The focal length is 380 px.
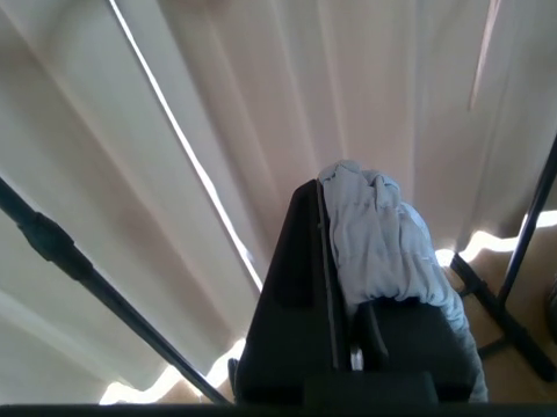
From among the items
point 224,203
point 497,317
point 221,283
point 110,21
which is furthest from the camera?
point 497,317

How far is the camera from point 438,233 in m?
1.078

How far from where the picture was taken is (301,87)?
0.612 meters

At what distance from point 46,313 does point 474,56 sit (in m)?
0.958

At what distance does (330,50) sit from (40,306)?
0.706 metres

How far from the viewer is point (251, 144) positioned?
2.304 feet

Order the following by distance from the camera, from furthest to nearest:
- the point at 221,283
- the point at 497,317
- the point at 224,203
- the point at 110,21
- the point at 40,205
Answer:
the point at 497,317
the point at 221,283
the point at 224,203
the point at 40,205
the point at 110,21

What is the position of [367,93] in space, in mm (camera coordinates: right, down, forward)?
(161, -209, 681)

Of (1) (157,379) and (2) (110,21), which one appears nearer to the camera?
(2) (110,21)

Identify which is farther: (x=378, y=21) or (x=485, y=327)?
(x=485, y=327)

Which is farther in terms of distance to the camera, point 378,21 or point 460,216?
point 460,216

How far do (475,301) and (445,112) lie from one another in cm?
62.0

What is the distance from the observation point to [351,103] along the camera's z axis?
0.691 m

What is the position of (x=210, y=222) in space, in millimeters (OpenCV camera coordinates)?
(-129, 27, 740)

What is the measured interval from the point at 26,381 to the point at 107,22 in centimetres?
88.2

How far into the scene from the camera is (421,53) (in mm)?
661

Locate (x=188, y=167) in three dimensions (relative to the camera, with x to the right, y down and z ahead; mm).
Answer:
(-144, -67, 626)

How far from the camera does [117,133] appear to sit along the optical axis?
586 millimetres

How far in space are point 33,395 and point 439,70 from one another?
1179 mm

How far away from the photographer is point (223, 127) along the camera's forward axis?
64.3 cm

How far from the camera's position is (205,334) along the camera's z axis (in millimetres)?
1046

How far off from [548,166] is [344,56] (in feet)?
1.388

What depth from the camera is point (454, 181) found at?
36.84 inches
